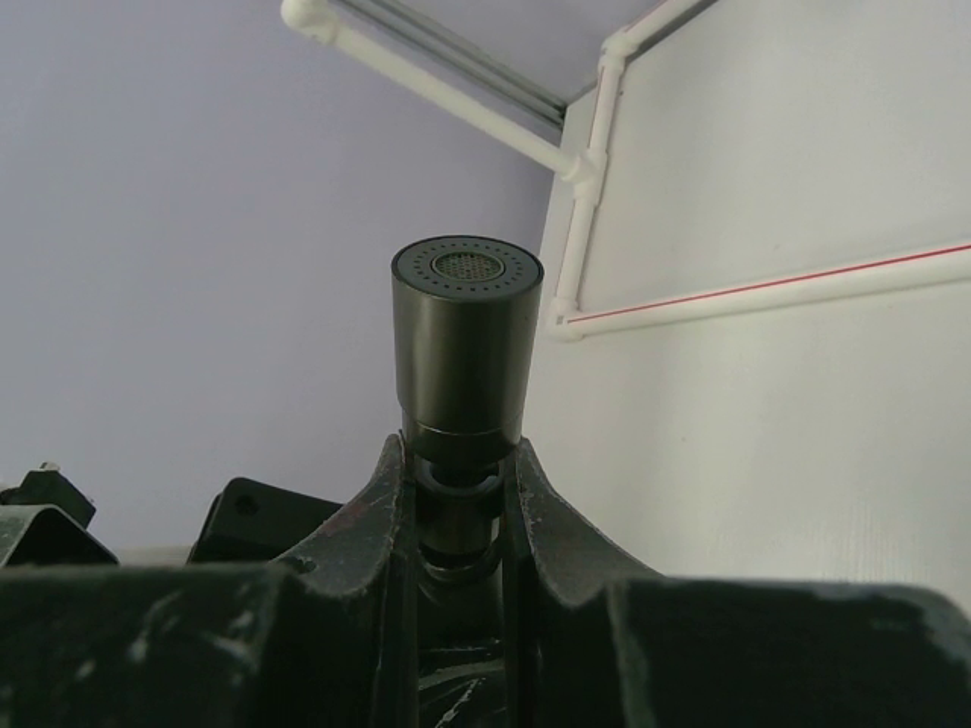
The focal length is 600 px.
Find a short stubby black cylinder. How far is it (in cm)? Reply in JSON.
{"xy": [466, 291], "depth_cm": 10.1}
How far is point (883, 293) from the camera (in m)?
0.400
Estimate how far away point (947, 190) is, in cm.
38.6
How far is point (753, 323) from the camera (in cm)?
48.4
